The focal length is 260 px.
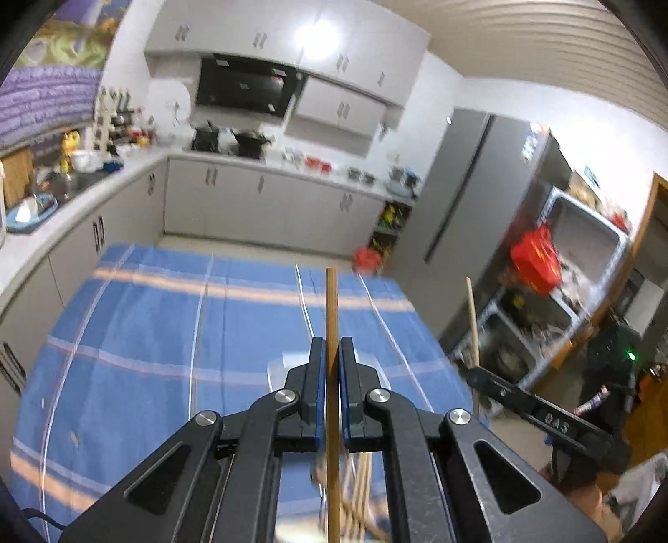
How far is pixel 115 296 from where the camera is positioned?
1.172ft

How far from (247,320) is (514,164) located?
156.9 centimetres

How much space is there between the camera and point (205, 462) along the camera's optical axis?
4.9cm

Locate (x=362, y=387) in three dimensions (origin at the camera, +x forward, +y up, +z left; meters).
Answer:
(0.086, -0.039, -0.011)

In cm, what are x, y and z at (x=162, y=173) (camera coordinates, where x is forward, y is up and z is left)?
(150.5, 79.4, 128.1)

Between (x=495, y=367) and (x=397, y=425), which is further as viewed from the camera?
(x=495, y=367)

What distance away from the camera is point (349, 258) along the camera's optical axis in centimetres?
260.8

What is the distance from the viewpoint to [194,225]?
1.95 m

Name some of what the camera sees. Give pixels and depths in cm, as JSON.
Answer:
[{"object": "grey fridge", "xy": [480, 188], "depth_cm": 136.7}, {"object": "cluttered counter", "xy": [279, 164], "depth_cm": 201.8}, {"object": "wooden chopstick", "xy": [331, 309], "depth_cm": 12.7}, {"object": "red bag", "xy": [539, 259], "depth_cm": 90.4}, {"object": "blue table", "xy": [167, 334], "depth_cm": 35.5}]

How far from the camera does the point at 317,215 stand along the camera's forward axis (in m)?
2.23

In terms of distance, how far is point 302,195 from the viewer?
2087mm

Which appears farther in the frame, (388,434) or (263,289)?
(263,289)

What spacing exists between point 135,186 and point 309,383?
158.3cm

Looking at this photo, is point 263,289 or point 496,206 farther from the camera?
point 496,206

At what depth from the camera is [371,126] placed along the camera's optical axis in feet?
6.97

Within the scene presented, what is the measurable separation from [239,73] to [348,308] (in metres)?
2.19

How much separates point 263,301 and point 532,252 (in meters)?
1.14

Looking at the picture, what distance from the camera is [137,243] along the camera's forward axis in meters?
1.29
